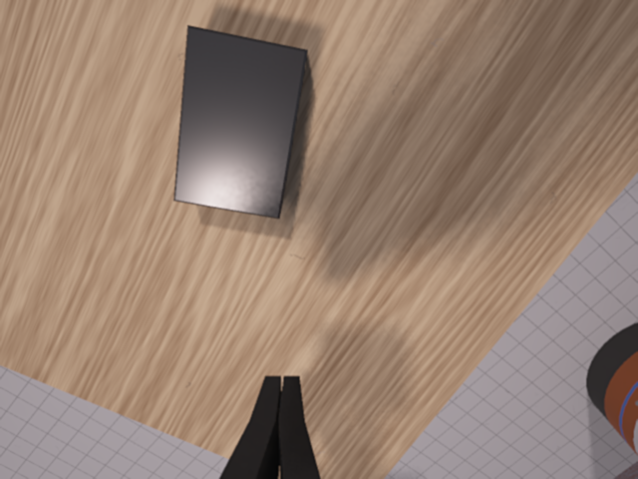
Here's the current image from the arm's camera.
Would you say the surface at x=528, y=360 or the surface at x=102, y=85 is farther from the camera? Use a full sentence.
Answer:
Comparing the surface at x=528, y=360 with the surface at x=102, y=85, the object at greater depth is the surface at x=528, y=360.
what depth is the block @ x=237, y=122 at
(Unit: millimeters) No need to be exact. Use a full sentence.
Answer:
The camera's distance to the block @ x=237, y=122 comes out to 149 mm.
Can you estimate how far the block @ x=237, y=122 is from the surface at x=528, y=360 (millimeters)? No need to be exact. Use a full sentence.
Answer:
From the surface at x=528, y=360 to the block @ x=237, y=122 it is 178 mm.
